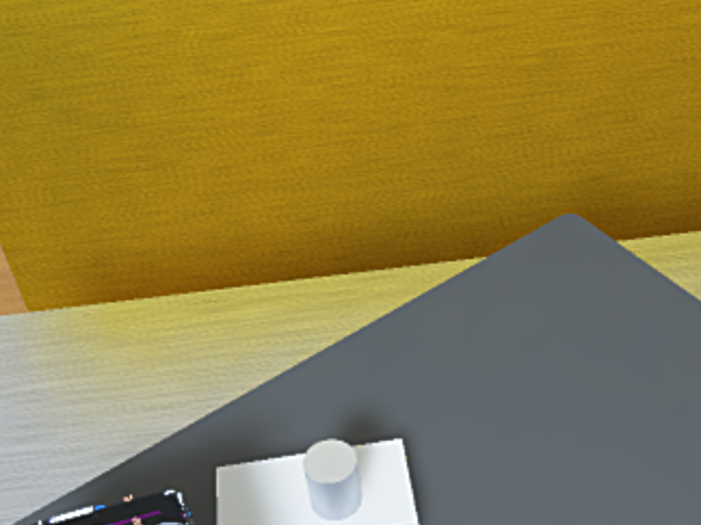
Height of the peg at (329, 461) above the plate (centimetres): 3 centimetres
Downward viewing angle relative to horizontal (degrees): 42 degrees
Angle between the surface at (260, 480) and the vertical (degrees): 90 degrees
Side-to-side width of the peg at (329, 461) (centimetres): 3 centimetres
